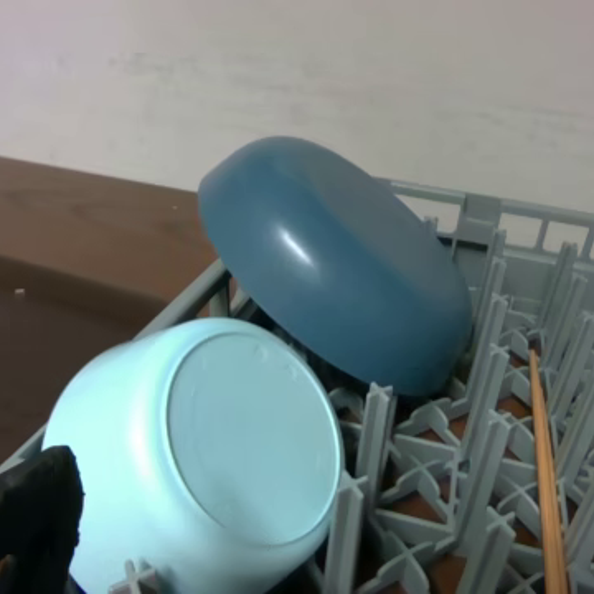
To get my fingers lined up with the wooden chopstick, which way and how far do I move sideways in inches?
3.6 in right
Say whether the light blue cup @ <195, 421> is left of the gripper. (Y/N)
Y
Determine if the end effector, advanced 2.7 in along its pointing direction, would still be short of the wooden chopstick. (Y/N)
Y
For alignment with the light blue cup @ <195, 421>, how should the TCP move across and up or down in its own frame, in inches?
2.2 in left / 1.7 in down
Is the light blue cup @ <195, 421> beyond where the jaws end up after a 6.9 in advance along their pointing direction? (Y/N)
N
